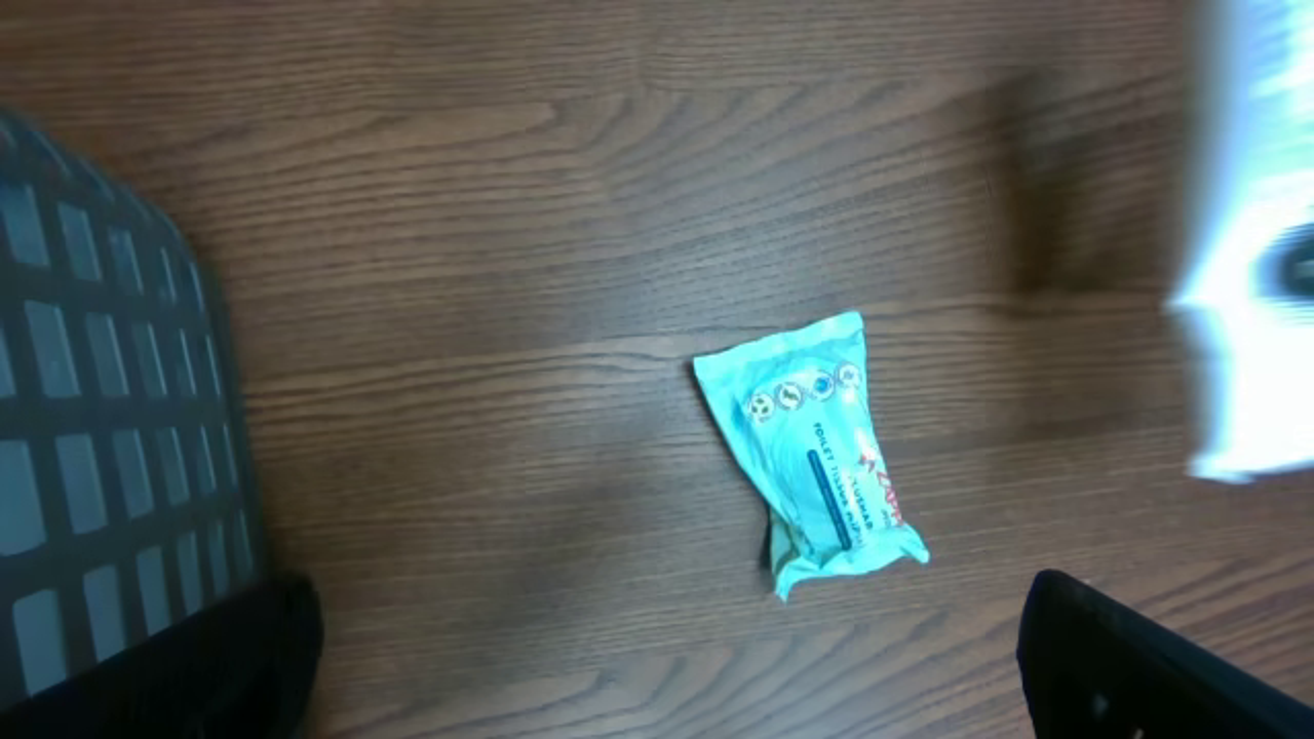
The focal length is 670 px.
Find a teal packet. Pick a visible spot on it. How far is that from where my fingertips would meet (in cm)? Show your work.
Where the fingertips would meet: at (654, 607), depth: about 9.5 cm
Teal packet: at (783, 382), depth: about 32.6 cm
Ahead = object depth - fingertip depth = 32.6 - 9.5 = 23.1 cm
Right of the fingertips: about 6.0 cm
Down from the fingertips: about -2.8 cm
Straight-line distance = sqrt(ahead^2 + right^2 + down^2) = sqrt(23.1^2 + 6.0^2 + (-2.8)^2) = 24.0 cm
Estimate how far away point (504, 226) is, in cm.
33.0
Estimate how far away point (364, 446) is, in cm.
32.0
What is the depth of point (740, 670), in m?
0.339
